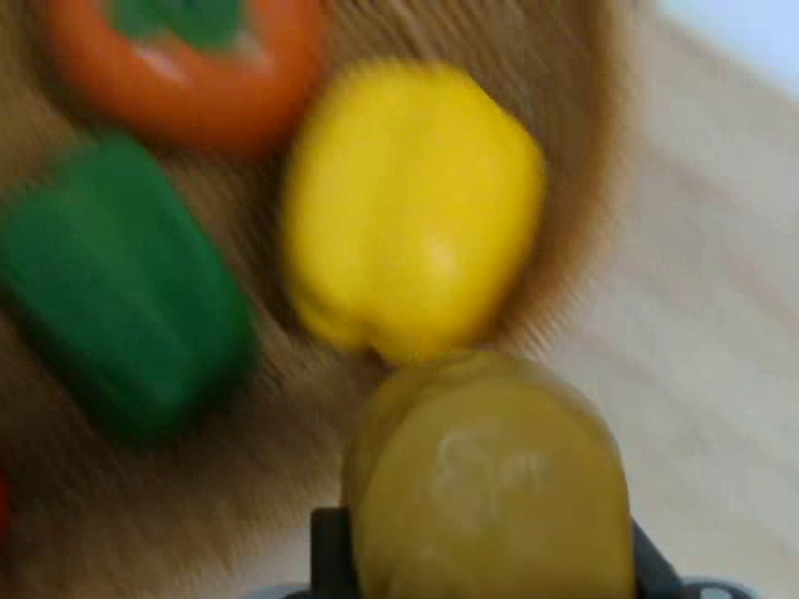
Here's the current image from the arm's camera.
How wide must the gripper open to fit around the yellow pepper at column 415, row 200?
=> 0.080 metres
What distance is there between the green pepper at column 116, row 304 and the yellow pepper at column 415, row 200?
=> 0.095 metres
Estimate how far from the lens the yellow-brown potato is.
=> 0.157 metres
